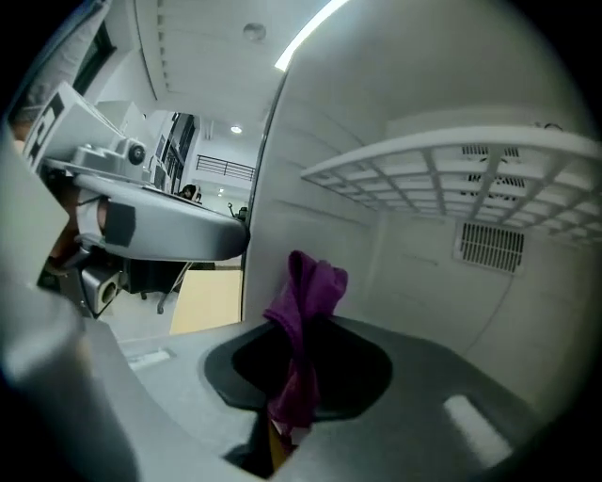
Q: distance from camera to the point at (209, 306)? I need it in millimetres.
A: 282
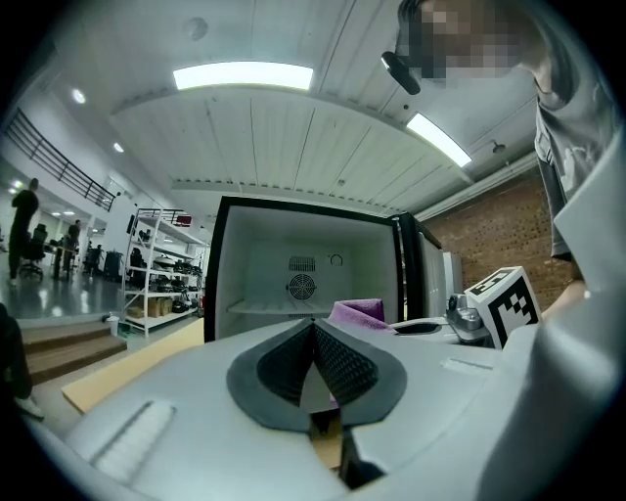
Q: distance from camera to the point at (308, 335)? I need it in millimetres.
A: 97
